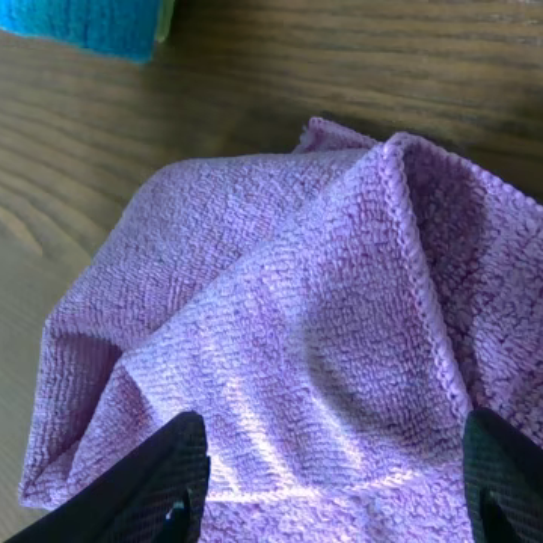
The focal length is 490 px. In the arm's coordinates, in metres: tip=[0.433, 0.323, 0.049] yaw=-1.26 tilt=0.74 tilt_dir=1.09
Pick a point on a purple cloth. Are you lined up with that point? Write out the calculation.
Purple cloth: pixel (334, 293)
Spot straight below the gripper: (366, 430)
Error right in the image ≈ -0.006 m
Error up in the image ≈ 0.030 m
Image right, in the arm's axes = (cos(yaw), sin(yaw)) = (cos(-1.26), sin(-1.26)) = (0.306, -0.952)
Image up, in the arm's axes = (-sin(yaw), cos(yaw)) = (0.952, 0.306)
Move = error right · image right + error up · image up = -0.006 · (0.306, -0.952) + 0.030 · (0.952, 0.306) = (0.027, 0.015) m
Target = tip + move = (0.433, 0.323) + (0.027, 0.015) = (0.460, 0.338) m
Distance to move = √(0.027² + 0.015²) = 0.031 m
Lined up (within 0.02 m)? 0.031 ≥ 0.02, so no
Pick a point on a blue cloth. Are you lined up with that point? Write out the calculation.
Blue cloth: pixel (109, 27)
Spot straight below the gripper: (366, 430)
Error right in the image ≈ -0.109 m
Error up in the image ≈ 0.128 m
Image right, in the arm's axes = (cos(yaw), sin(yaw)) = (cos(-1.26), sin(-1.26)) = (0.306, -0.952)
Image up, in the arm's axes = (-sin(yaw), cos(yaw)) = (0.952, 0.306)
Move = error right · image right + error up · image up = -0.109 · (0.306, -0.952) + 0.128 · (0.952, 0.306) = (0.089, 0.143) m
Target = tip + move = (0.433, 0.323) + (0.089, 0.143) = (0.522, 0.466) m
Distance to move = √(0.089² + 0.143²) = 0.168 m
Lined up (within 0.02 m)? 0.168 ≥ 0.02, so no
